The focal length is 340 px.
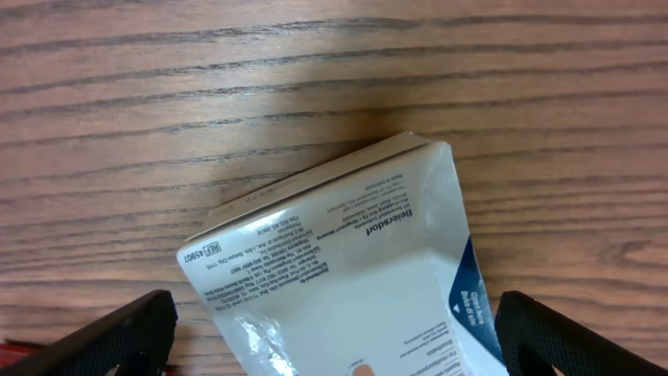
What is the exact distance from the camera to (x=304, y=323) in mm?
98

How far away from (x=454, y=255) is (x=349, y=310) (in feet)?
0.113

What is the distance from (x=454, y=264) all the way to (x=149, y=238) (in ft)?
0.363

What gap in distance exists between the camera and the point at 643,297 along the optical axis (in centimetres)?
14.9

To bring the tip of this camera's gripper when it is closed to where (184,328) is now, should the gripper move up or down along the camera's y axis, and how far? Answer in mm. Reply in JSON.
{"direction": "down", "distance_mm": 25}

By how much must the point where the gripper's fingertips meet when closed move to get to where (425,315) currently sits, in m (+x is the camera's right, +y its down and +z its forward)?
(0.029, 0.004, 0.007)

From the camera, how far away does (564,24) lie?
11.5 cm

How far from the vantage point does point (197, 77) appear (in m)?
0.114

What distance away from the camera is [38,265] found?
0.430 feet

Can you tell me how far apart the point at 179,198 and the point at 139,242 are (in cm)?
2.5

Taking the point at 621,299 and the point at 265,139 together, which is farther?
the point at 621,299

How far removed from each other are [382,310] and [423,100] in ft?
0.238

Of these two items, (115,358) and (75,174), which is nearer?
(115,358)

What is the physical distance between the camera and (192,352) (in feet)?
0.477

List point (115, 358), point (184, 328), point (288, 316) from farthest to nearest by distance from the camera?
point (184, 328), point (288, 316), point (115, 358)

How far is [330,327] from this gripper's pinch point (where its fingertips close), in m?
0.008

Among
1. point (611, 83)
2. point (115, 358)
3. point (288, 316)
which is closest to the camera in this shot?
point (115, 358)

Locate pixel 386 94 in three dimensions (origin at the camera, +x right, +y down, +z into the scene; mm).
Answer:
(20, -32, 119)

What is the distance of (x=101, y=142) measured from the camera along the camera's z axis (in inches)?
4.69

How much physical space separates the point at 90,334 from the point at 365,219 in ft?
0.216

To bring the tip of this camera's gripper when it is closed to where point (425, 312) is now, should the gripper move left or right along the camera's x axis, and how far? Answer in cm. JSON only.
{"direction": "right", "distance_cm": 2.9}

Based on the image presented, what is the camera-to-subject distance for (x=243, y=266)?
92mm

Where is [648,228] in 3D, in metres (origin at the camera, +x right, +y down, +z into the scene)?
(0.132, 0.017, 0.139)

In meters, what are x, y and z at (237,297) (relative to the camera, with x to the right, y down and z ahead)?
(-0.026, 0.031, 0.094)

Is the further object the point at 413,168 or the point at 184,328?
the point at 184,328

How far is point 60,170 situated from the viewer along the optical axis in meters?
0.121

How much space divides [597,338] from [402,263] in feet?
0.147
